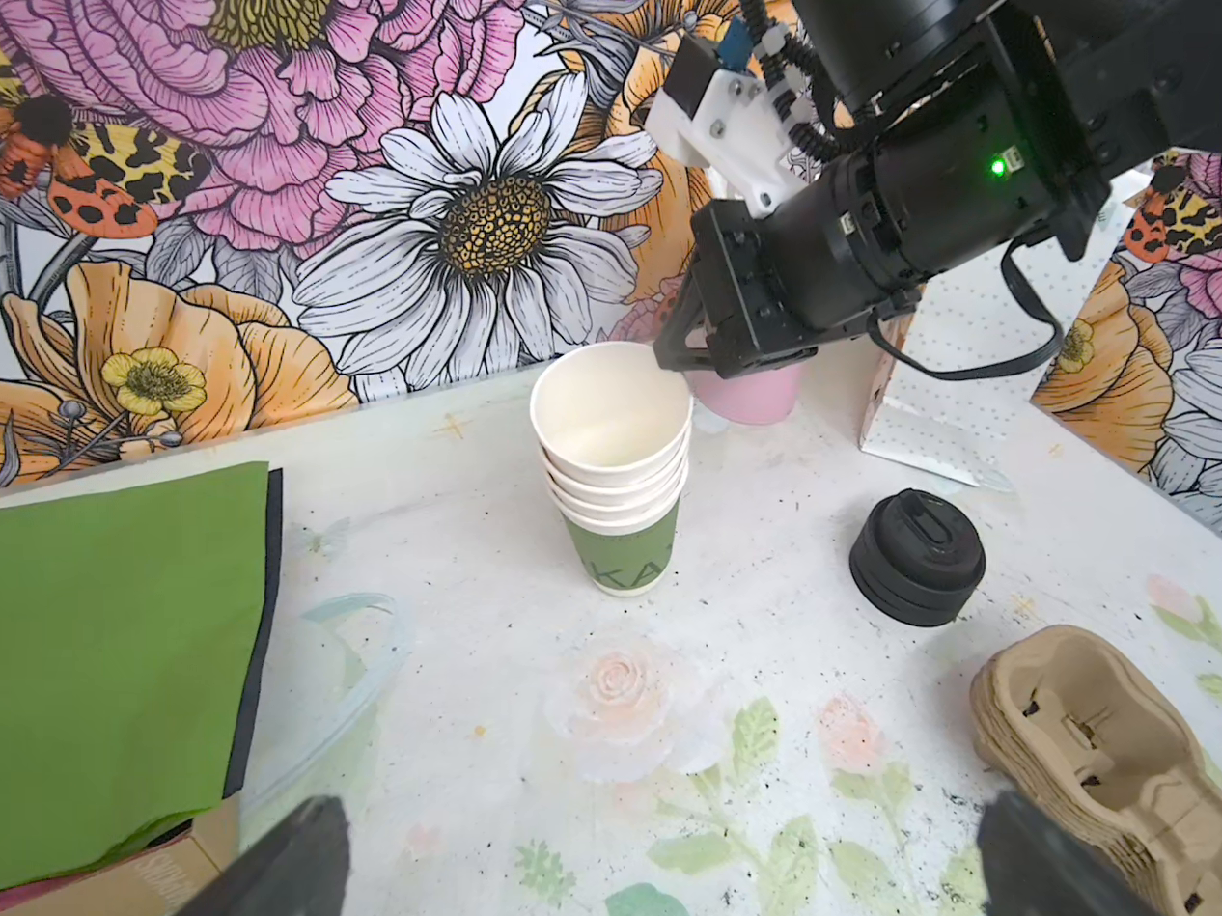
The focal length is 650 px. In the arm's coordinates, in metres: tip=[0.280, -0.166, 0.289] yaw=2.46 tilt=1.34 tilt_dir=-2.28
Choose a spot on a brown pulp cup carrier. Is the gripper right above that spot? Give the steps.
Brown pulp cup carrier: at (1168, 812)
Spot straight below the gripper: below the picture
Gap right in the picture ≈ 0.292 m
Gap up in the picture ≈ 0.108 m
Picture right, in the arm's axes = (cos(yaw), sin(yaw)) = (cos(2.46), sin(2.46)) = (-0.777, 0.630)
Picture up, in the arm's axes = (-sin(yaw), cos(yaw)) = (-0.630, -0.777)
Move = gap right × picture right + gap up × picture up = 0.292 × (-0.777, 0.630) + 0.108 × (-0.630, -0.777) = (-0.295, 0.100) m
New position = tip + move = (0.280, -0.166) + (-0.295, 0.100) = (-0.015, -0.066) m
Length of the move = √((-0.295)² + 0.100²) = 0.311 m
Lined up (within 0.02 m)? 0.311 ≥ 0.02, so no
